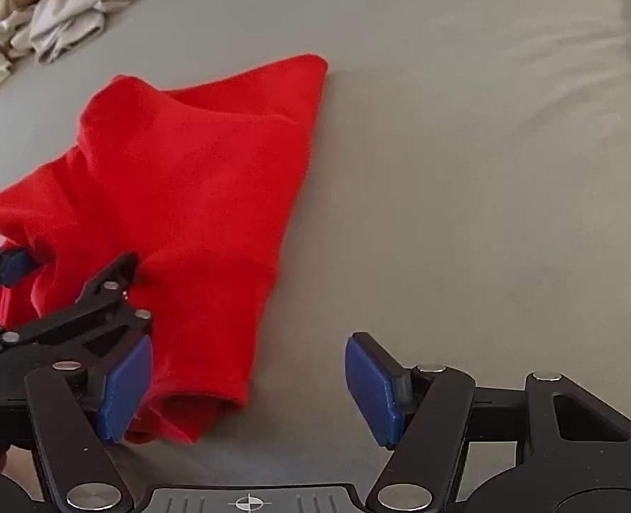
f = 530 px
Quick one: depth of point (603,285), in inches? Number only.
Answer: 9.1
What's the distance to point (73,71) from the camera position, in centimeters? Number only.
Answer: 53.4
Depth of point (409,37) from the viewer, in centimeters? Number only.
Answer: 36.7
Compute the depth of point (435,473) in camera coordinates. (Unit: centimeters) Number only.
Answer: 6.7
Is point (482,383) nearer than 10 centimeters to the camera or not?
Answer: Nope.
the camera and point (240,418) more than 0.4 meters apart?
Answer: Nope.
